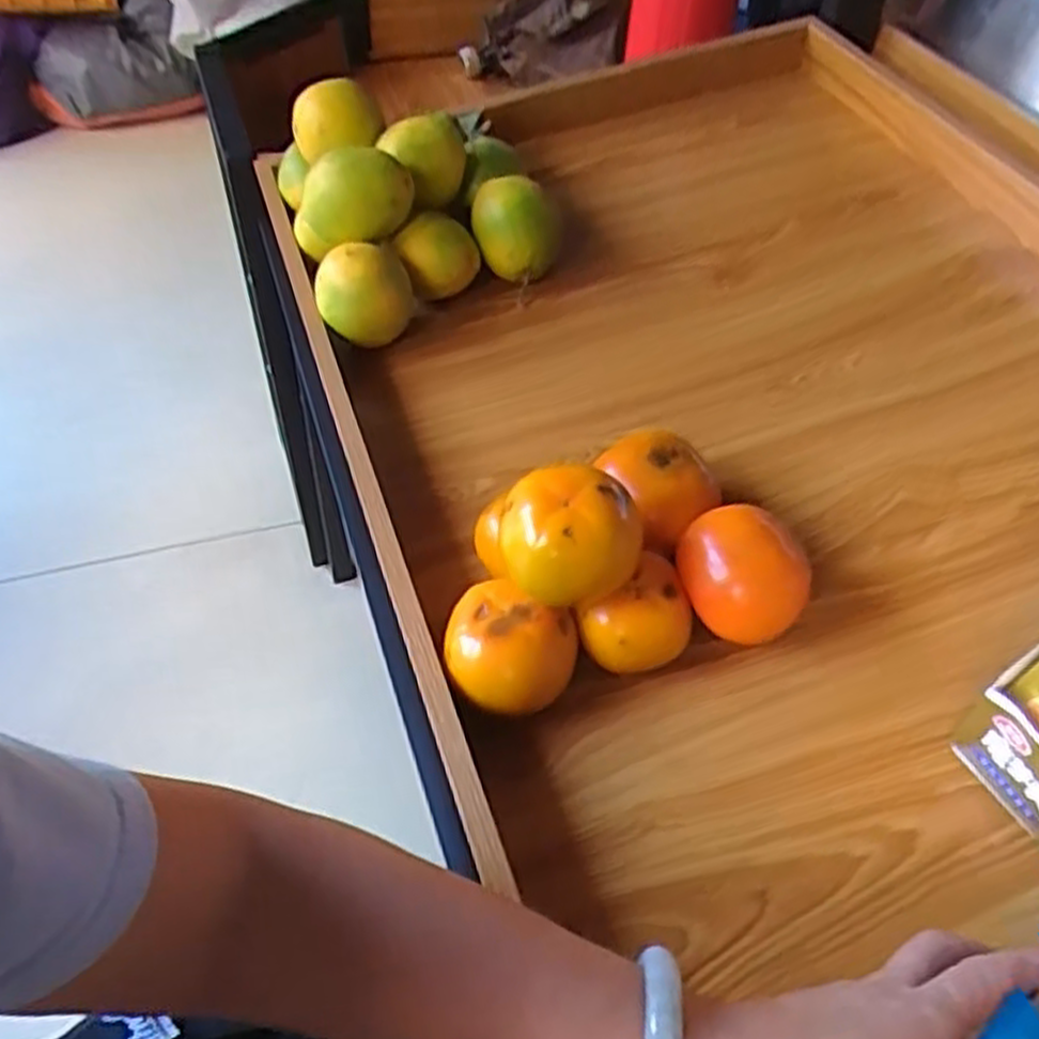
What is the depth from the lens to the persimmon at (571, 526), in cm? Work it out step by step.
Opposite edges: (499, 534), (643, 534)
Actual span across the line of sight ~ 8.6 cm
Apparent span = 643 - 499 = 144 px
Focal length ~ 850 px
Depth = focal length * actual span / apparent span = 850 * 8.6 / 144 = 50.8 cm
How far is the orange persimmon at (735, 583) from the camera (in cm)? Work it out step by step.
Opposite edges: (745, 503), (745, 647)
Actual span across the line of sight ~ 8.7 cm
Apparent span = 647 - 503 = 144 px
Depth = focal length * actual span / apparent span = 850 * 8.7 / 144 = 51.4 cm
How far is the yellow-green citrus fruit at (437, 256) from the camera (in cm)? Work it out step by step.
Opposite edges: (419, 213), (458, 295)
Actual span across the line of sight ~ 8.3 cm
Apparent span = sqrt((458 - 419)**2 + (295 - 213)**2) = 91 px
Depth = focal length * actual span / apparent span = 850 * 8.3 / 91 = 77.5 cm
